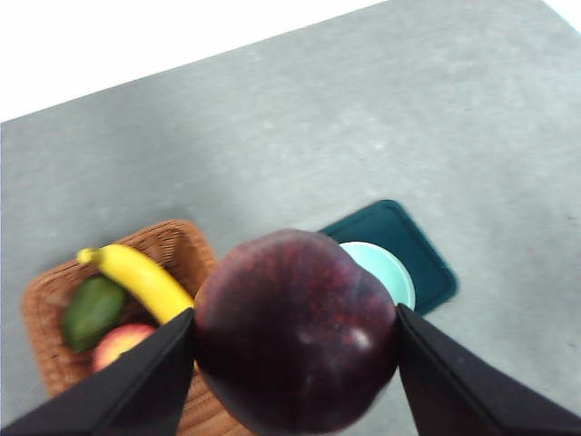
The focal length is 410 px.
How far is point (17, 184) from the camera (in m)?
0.550
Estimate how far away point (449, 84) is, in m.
0.727
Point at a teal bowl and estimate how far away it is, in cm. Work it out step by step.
Pixel: (386, 273)
Opposite edges: (359, 242), (415, 301)
Apparent size = √((415 - 359)² + (301 - 242)²) = 81 px
Physical size ≈ 9.5 cm
Distance = focal length · physical size / apparent size = 410 · 9.5 / 81 = 48.1 cm
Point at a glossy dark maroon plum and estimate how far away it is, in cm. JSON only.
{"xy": [295, 331], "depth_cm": 9.8}
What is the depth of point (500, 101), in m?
0.723
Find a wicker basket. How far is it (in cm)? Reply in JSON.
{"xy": [177, 240], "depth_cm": 48.9}
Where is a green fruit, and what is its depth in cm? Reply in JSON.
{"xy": [92, 310], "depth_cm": 42.7}
